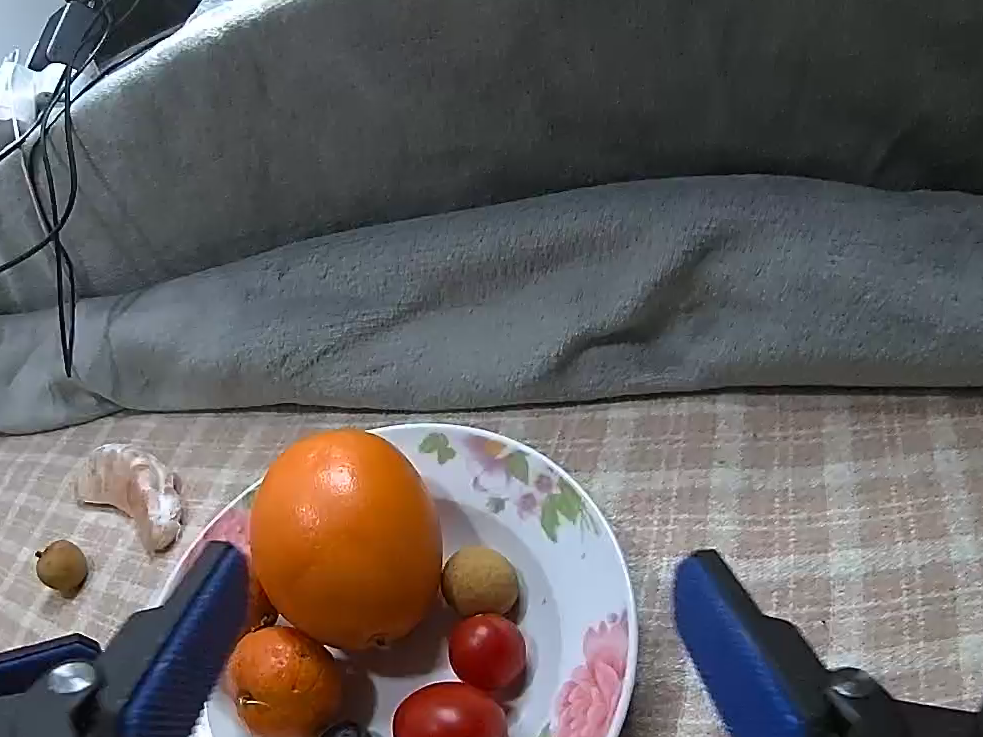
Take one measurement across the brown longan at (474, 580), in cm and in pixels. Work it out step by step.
Real span: about 2.5 cm
Endpoints: (441, 580), (519, 582)
Span in pixels = sqrt((519 - 441)^2 + (582 - 580)^2) = 78 px
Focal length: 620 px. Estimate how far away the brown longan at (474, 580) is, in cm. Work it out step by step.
Distance from the camera = focal length * real span / span in pixels = 620 * 2.5 / 78 = 19.9 cm
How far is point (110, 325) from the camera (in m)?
0.36
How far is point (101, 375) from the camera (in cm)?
37.1
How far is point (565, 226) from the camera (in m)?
0.25
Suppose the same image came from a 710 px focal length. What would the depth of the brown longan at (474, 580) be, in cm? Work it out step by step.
Distance from the camera = focal length * real span / span in pixels = 710 * 2.5 / 78 = 22.8 cm
